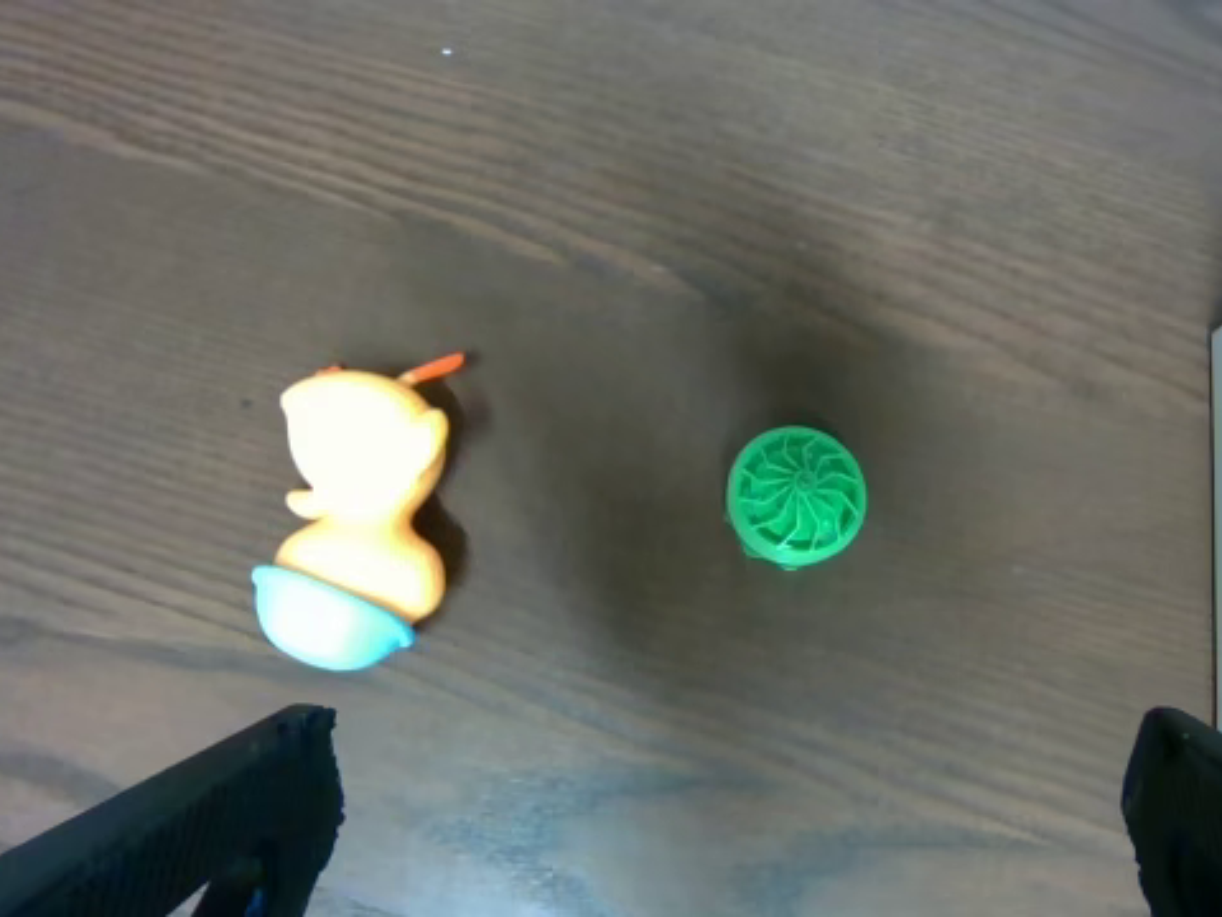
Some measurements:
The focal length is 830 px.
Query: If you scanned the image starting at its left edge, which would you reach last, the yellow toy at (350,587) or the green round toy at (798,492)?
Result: The green round toy.
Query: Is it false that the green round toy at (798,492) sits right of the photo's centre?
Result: No.
